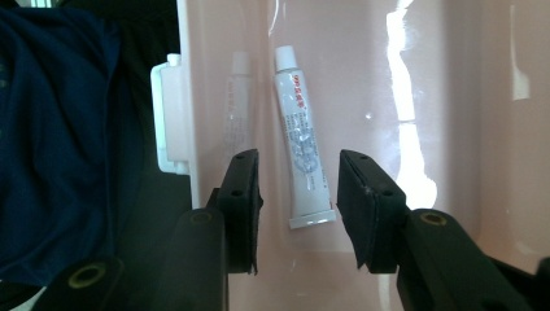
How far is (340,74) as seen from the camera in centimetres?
20.4

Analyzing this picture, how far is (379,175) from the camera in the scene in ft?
0.28

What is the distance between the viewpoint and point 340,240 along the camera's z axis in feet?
0.70

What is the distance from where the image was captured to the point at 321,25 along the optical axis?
8.01 inches

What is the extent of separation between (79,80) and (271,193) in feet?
0.74

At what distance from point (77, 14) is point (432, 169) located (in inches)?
15.52

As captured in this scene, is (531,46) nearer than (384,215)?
No

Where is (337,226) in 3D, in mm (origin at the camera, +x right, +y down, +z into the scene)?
(48, 54, 213)

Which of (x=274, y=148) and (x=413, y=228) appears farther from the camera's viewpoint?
(x=274, y=148)

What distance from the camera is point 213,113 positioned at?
0.09 meters

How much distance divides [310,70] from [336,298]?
179mm

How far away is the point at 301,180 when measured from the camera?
0.657 ft

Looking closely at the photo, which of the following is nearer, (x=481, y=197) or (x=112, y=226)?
(x=481, y=197)

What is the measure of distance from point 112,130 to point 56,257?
149mm

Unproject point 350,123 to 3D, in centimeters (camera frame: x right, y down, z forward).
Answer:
(5.6, -2.3, 20.5)

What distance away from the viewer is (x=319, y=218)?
0.669ft

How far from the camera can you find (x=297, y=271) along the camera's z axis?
0.23 metres

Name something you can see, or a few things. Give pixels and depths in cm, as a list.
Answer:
- white tube [301, 145]: 19.6 cm
- pink box [455, 97]: 19.0 cm
